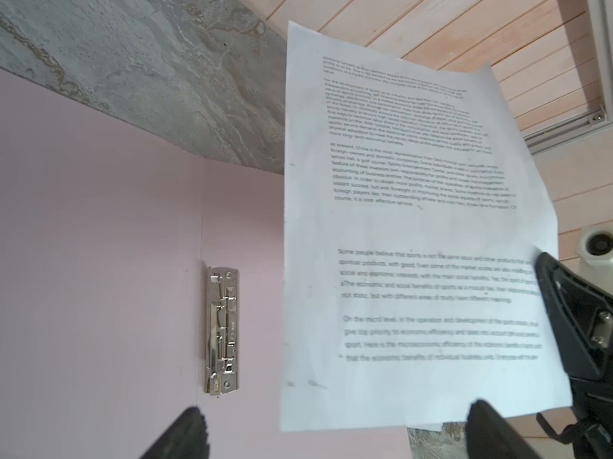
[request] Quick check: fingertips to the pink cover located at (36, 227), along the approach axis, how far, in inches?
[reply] About 5.7 in
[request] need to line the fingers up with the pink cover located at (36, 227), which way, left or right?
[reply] Left
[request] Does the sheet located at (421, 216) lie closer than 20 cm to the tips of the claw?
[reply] Yep
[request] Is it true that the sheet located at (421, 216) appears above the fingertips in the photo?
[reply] Yep
